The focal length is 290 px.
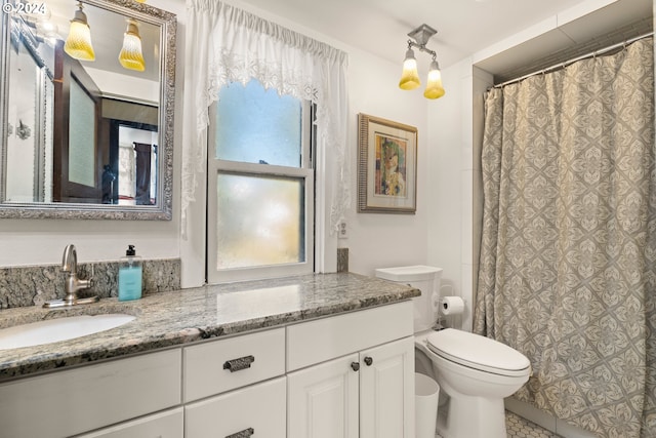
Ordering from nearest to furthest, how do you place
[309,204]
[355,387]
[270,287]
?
1. [355,387]
2. [270,287]
3. [309,204]

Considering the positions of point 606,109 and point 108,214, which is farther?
point 606,109

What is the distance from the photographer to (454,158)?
83.0 inches

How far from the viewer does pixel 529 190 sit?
180 cm

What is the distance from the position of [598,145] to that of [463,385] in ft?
4.66

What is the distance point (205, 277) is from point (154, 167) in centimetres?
54

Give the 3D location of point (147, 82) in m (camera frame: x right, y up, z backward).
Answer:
(-0.78, 0.59, -1.26)

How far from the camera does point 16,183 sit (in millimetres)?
1047

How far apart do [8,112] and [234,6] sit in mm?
1001

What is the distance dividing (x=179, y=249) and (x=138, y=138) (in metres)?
0.50

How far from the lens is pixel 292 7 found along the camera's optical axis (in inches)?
59.4

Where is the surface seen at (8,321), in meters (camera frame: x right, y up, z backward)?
(-0.99, -0.32, -0.91)

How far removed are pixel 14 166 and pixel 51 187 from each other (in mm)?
119

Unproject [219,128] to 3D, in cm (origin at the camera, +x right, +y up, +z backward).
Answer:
(-54, 45, -148)

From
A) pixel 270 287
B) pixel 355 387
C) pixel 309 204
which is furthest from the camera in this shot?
pixel 309 204

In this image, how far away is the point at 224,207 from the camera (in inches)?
58.7

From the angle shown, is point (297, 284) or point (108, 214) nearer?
point (108, 214)

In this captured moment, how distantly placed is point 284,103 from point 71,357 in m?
1.43

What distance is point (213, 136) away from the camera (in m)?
1.45

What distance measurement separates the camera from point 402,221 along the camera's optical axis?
6.95 ft

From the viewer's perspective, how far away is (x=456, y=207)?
2.10 m

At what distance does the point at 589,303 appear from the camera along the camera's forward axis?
1525 mm

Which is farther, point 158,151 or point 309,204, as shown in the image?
point 309,204
